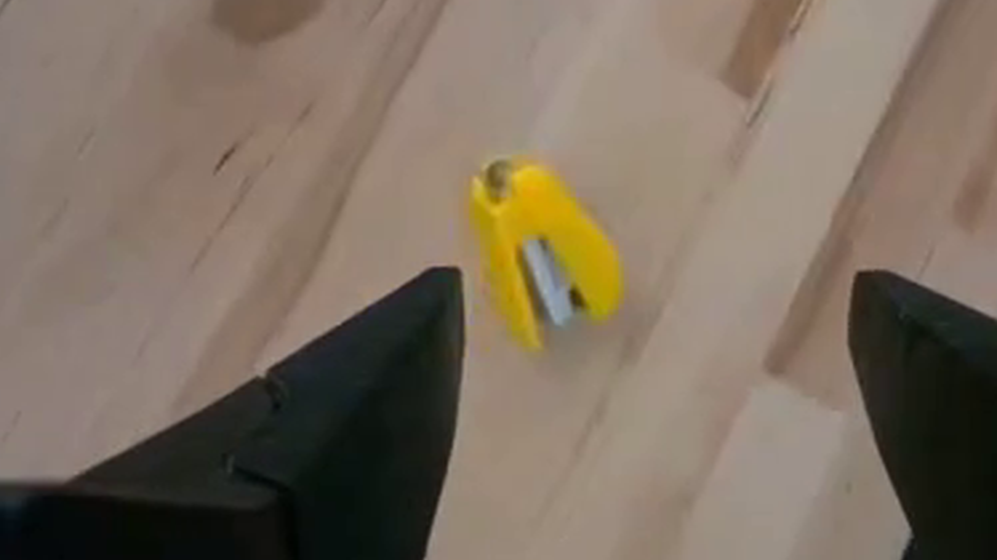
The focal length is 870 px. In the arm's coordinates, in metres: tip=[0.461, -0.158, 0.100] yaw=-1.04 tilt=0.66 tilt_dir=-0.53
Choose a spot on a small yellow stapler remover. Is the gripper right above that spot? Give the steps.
Small yellow stapler remover: pixel (542, 252)
Going straight down, the gripper lands at: (408, 252)
Error right in the picture ≈ 0.022 m
Error up in the picture ≈ 0.000 m
Picture right, in the arm's axes = (cos(yaw), sin(yaw)) = (cos(-1.04), sin(-1.04)) = (0.506, -0.862)
Picture up, in the arm's axes = (-sin(yaw), cos(yaw)) = (0.862, 0.506)
Move = error right × picture right + error up × picture up = 0.022 × (0.506, -0.862) + 0.000 × (0.862, 0.506) = (0.011, -0.019) m
Target = tip + move = (0.461, -0.158) + (0.011, -0.019) = (0.472, -0.177) m
Length of the move = √(0.011² + (-0.019)²) = 0.022 m
Lined up (within 0.02 m)? 0.022 ≥ 0.02, so no
